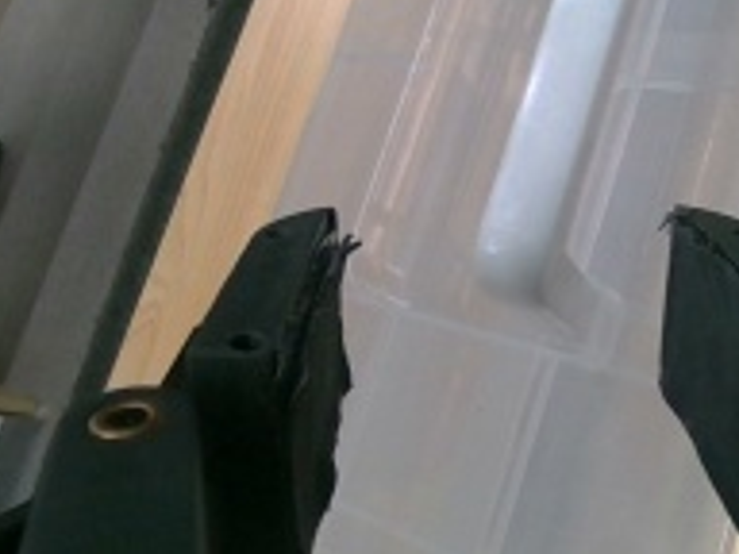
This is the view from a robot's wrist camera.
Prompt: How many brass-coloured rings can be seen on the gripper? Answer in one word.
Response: One

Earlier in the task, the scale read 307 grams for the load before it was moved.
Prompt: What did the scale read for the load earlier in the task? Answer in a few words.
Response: 307 grams

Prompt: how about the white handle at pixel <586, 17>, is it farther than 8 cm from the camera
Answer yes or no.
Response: Yes.

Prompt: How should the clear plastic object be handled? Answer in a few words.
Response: Gently, without squeezing too hard

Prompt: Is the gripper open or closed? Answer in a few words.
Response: It is open

